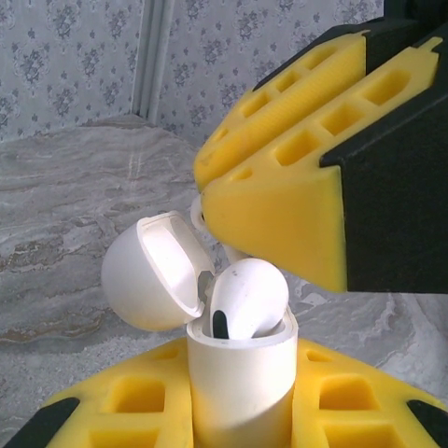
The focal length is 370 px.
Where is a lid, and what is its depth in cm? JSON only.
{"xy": [158, 281], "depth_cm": 6.0}
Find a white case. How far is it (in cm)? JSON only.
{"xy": [242, 377], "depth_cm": 6.1}
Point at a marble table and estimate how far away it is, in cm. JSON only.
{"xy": [35, 204], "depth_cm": 45.4}
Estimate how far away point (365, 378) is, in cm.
6.7
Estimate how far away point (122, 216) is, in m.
0.483
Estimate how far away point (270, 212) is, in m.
0.084
